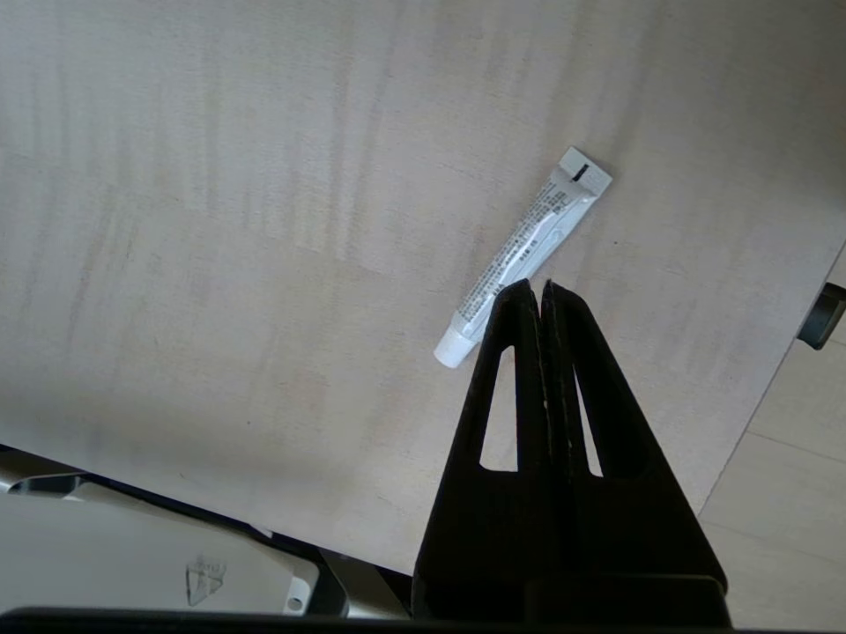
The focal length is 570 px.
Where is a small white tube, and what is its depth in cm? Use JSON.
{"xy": [578, 181], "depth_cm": 16.3}
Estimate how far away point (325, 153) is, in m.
0.173
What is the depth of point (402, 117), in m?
0.168
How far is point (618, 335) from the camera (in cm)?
18.3
